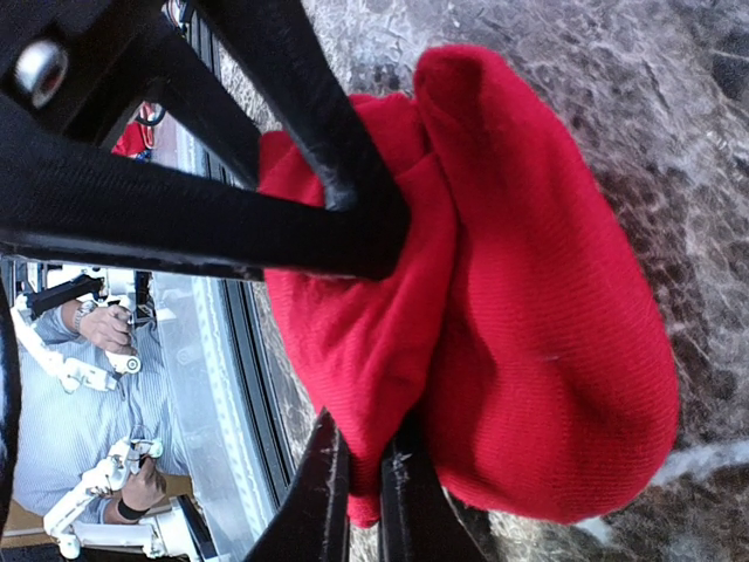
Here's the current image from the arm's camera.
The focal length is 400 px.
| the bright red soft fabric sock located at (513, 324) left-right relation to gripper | Right |
